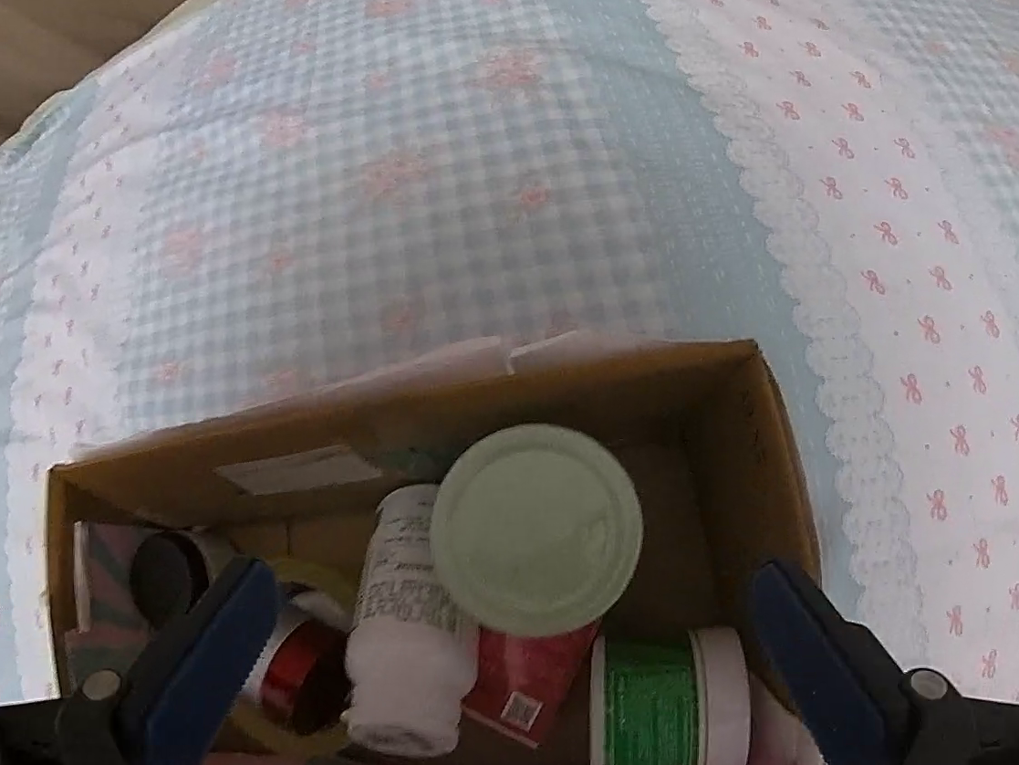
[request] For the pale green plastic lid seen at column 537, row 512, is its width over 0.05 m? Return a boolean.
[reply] true
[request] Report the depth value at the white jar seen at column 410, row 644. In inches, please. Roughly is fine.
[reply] around 7 in
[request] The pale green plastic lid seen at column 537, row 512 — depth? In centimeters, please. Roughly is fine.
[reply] around 17 cm
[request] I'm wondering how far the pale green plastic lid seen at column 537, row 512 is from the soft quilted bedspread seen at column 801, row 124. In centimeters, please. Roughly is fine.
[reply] around 27 cm
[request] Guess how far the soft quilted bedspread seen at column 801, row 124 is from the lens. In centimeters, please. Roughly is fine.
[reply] around 26 cm
